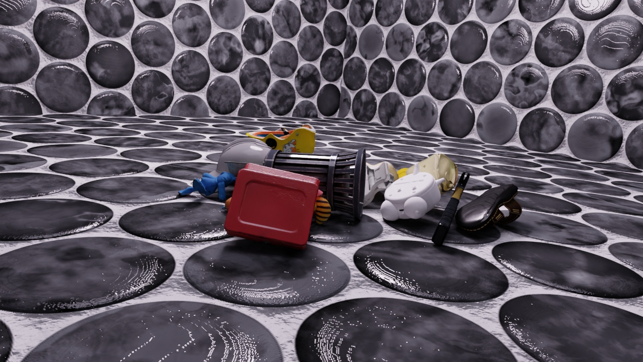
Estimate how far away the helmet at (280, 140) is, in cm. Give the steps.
Edges: (245, 135), (315, 135)
Physical size parallel to the image plane ≈ 24.0 cm
Size in the image = 315 − 245 = 70 px
Focal length ≈ 460 px
Depth = focal length × physical size ÷ size in the image = 460 × 24.0 ÷ 70 = 157.7 cm
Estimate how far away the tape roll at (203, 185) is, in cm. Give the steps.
Edges: (192, 183), (217, 187)
Physical size parallel to the image plane ≈ 6.9 cm
Size in the image = √((217 − 192)² + (187 − 183)²) = 25 px
Depth = focal length × physical size ÷ size in the image = 460 × 6.9 ÷ 25 = 127.0 cm
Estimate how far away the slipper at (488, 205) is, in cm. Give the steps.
Edges: (455, 220), (520, 205)
Physical size parallel to the image plane ≈ 16.0 cm
Size in the image = √((520 − 455)² + (220 − 205)²) = 67 px
Depth = focal length × physical size ÷ size in the image = 460 × 16.0 ÷ 67 = 109.9 cm
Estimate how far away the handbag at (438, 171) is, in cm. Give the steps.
Edges: (409, 167), (452, 188)
Physical size parallel to the image plane ≈ 12.6 cm
Size in the image = √((452 − 409)² + (188 − 167)²) = 48 px
Depth = focal length × physical size ÷ size in the image = 460 × 12.6 ÷ 48 = 120.8 cm
